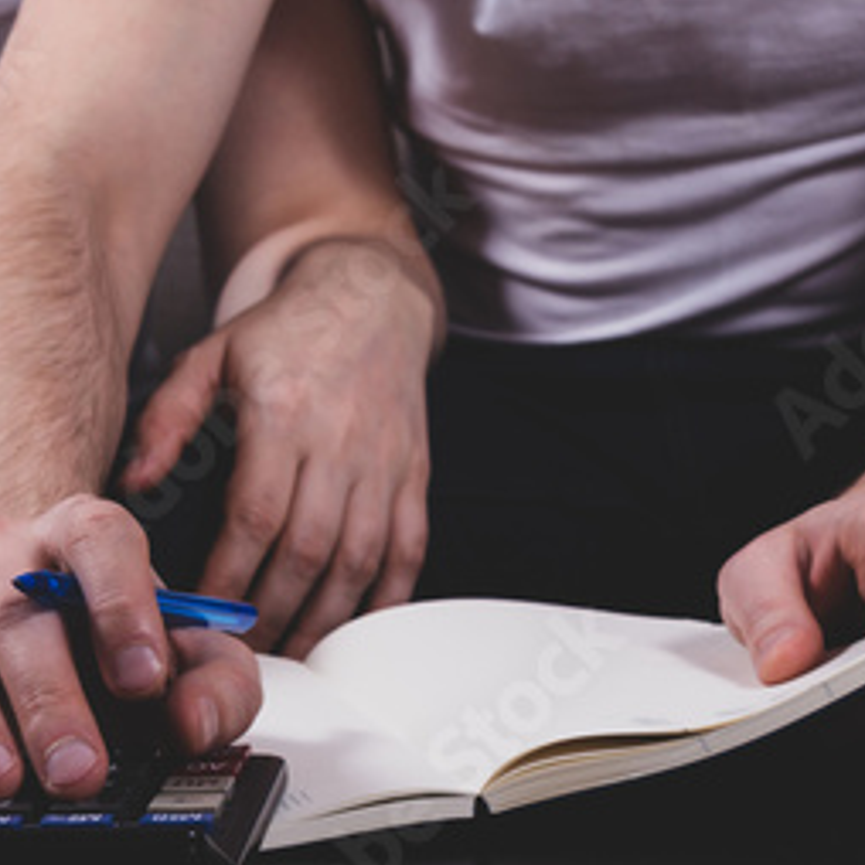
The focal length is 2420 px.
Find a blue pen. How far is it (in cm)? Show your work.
Pixel: (168, 604)
Opposite edges: (15, 584), (253, 621)
Apparent span = √((253 − 15)² + (621 − 584)²) = 241 px
Physical span ≈ 6.7 cm
Depth = focal length × physical span / apparent span = 2420 × 6.7 / 241 = 67.3 cm
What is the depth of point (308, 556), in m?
0.898
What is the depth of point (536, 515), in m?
0.995
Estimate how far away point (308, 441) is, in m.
0.933
